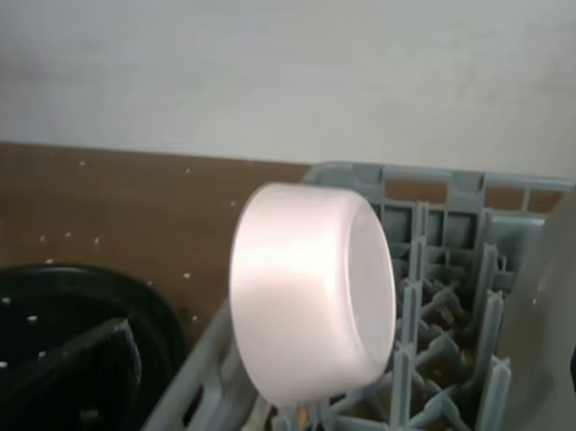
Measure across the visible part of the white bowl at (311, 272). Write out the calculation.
Actual size ≈ 9.4 cm
Opposite edges: (312, 187), (312, 401)
Size in the image = 401 − 187 = 214 px
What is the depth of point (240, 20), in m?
0.617
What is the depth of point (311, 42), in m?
0.609
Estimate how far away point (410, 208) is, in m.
0.459
